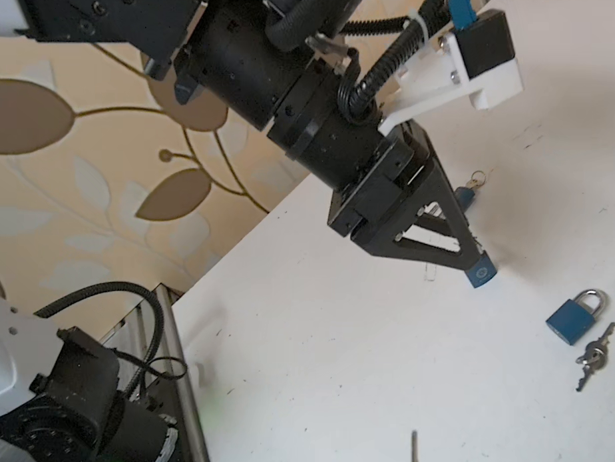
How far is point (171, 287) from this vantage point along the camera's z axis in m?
0.773

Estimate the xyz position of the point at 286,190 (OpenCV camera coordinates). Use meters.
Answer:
(-0.026, -0.062, 0.786)

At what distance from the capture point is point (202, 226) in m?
0.760

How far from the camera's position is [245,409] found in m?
0.456

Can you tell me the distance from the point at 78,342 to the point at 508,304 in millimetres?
360

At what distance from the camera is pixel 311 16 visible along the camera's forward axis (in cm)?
24.4

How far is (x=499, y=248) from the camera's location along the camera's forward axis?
37.4cm

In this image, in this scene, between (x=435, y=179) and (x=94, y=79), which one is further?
(x=94, y=79)

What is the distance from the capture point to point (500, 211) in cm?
40.2

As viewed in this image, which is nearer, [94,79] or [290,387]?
[290,387]

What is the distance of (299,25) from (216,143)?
1.633 ft

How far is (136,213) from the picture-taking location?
72.2cm

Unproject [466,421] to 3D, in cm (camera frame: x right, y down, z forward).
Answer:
(11.3, 12.7, 29.5)

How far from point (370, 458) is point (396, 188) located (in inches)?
7.80

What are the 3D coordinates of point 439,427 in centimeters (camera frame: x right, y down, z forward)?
(9.6, 13.4, 30.6)

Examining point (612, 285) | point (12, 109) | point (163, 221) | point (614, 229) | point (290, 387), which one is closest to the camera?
point (612, 285)

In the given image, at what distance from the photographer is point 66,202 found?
2.263ft

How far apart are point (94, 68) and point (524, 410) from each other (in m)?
0.626

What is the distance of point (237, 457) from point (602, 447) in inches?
12.30

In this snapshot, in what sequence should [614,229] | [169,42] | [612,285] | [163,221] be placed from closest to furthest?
[169,42] → [612,285] → [614,229] → [163,221]

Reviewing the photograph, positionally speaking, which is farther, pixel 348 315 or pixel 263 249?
pixel 263 249

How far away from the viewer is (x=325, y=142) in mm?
271

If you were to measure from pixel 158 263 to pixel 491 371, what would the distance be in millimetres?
573
